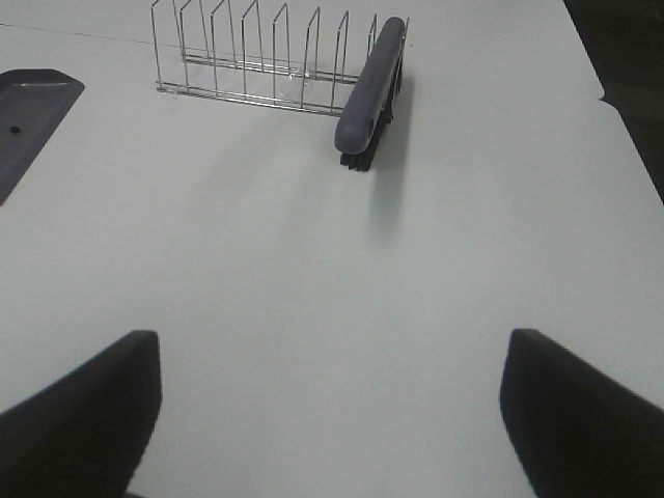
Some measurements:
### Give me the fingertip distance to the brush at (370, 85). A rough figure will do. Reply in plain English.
The brush at (370, 85) is located 16 inches from the end effector's fingertips.

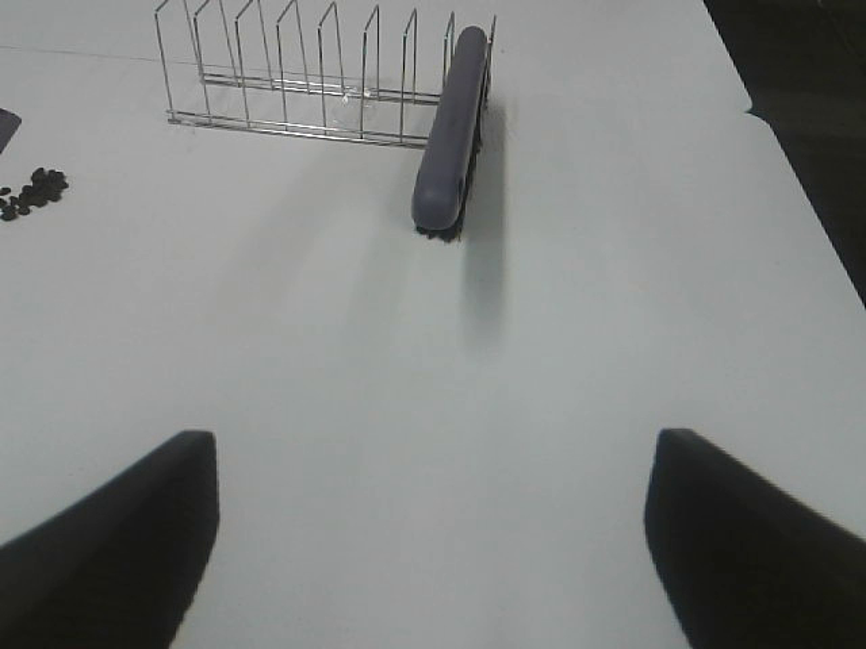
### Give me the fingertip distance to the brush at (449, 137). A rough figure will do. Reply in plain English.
The brush at (449, 137) is located 16 inches from the end effector's fingertips.

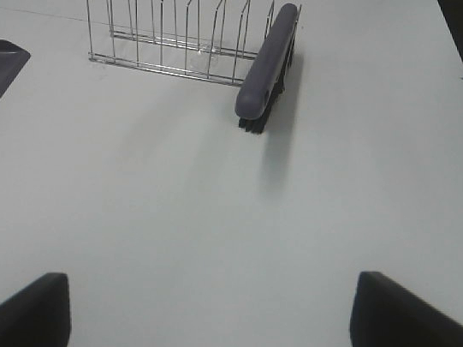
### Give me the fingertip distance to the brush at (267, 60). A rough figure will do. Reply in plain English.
The brush at (267, 60) is located 16 inches from the end effector's fingertips.

